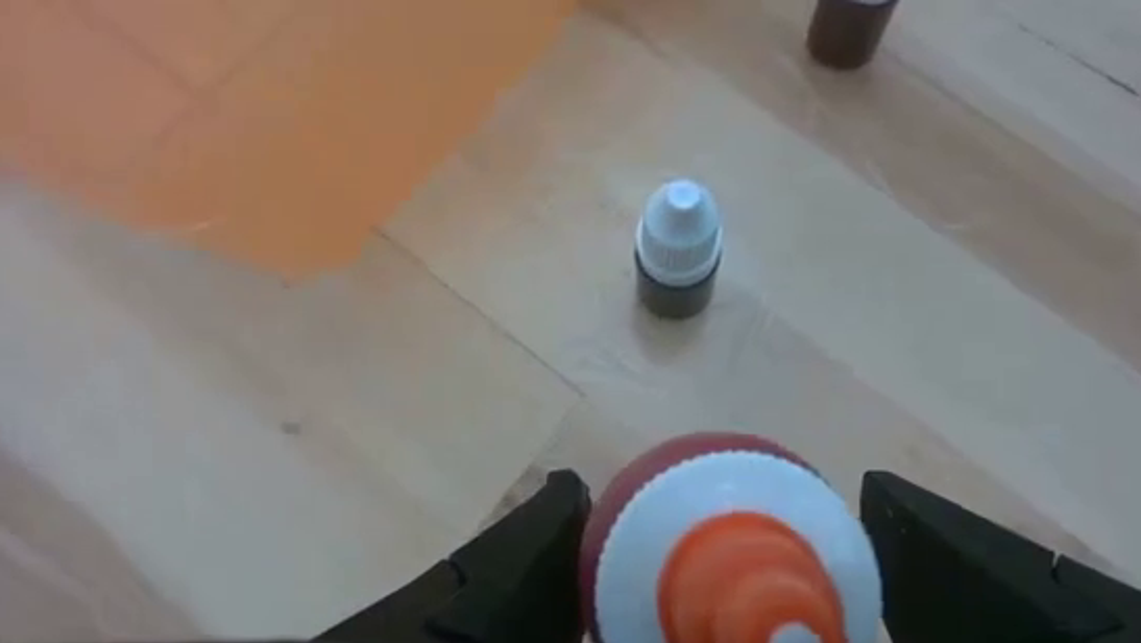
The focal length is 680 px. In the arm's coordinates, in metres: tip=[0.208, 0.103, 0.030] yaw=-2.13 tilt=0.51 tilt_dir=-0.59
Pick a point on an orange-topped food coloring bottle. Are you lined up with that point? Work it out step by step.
Orange-topped food coloring bottle: pixel (737, 585)
Going straight down, the gripper lands at: (730, 496)
Offset right in the image ≈ -0.005 m
Offset up in the image ≈ -0.008 m
Image right, in the arm's axes = (cos(yaw), sin(yaw)) = (cos(-2.13), sin(-2.13)) = (-0.531, -0.848)
Image up, in the arm's axes = (-sin(yaw), cos(yaw)) = (0.848, -0.531)
Move = offset right × image right + offset up × image up = -0.005 × (-0.531, -0.848) + (-0.008) × (0.848, -0.531) = (-0.004, 0.008) m
Target = tip + move = (0.208, 0.103) + (-0.004, 0.008) = (0.204, 0.111) m
Length of the move = √((-0.004)² + 0.008²) = 0.009 m
Lined up (within 0.02 m)? 0.009 < 0.02, so yes
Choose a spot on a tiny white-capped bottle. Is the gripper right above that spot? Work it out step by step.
Tiny white-capped bottle: pixel (676, 247)
Going straight down, the gripper lands at: (730, 496)
Offset right in the image ≈ -0.008 m
Offset up in the image ≈ 0.047 m
Image right, in the arm's axes = (cos(yaw), sin(yaw)) = (cos(-2.13), sin(-2.13)) = (-0.531, -0.848)
Image up, in the arm's axes = (-sin(yaw), cos(yaw)) = (0.848, -0.531)
Move = offset right × image right + offset up × image up = -0.008 × (-0.531, -0.848) + 0.047 × (0.848, -0.531) = (0.044, -0.018) m
Target = tip + move = (0.208, 0.103) + (0.044, -0.018) = (0.252, 0.085) m
Length of the move = √(0.044² + (-0.018)²) = 0.048 m
Lined up (within 0.02 m)? 0.048 ≥ 0.02, so no
